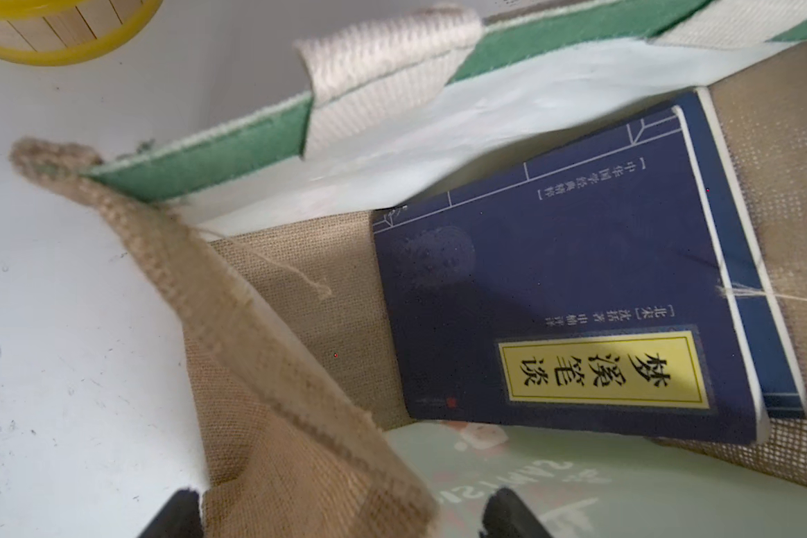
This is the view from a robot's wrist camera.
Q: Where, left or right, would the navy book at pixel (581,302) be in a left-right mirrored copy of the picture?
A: left
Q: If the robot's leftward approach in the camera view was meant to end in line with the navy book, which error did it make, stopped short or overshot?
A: overshot
